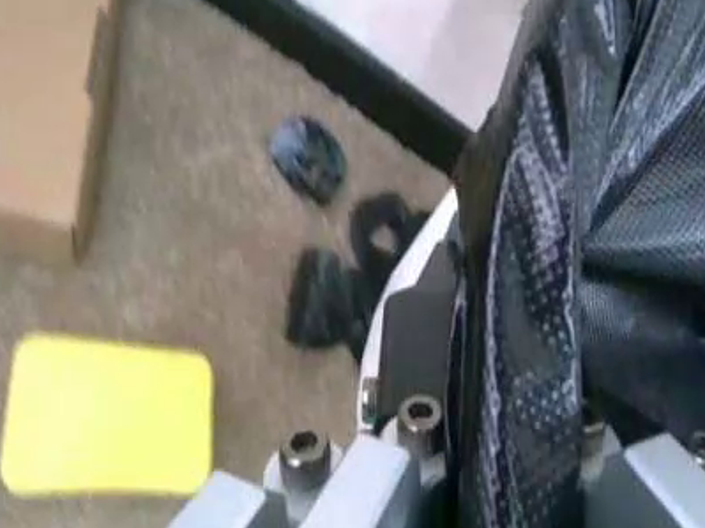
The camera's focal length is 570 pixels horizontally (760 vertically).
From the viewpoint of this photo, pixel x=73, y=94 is 14.7 in away.
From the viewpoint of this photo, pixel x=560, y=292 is 3.5 in away.
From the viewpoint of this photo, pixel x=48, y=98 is 14.5 in away.
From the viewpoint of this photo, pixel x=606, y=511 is 3.2 in away.
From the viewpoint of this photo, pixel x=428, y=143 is 20.5 in away.
